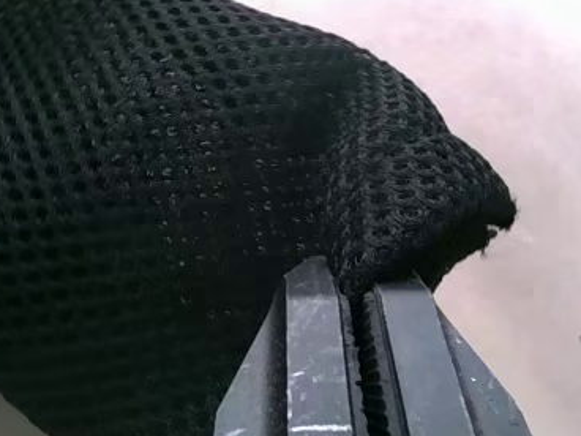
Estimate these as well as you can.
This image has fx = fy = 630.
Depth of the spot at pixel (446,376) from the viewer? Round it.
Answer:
~7 centimeters
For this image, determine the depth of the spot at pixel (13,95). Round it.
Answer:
~10 centimeters
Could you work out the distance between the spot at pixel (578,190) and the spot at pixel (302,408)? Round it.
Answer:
~26 centimeters
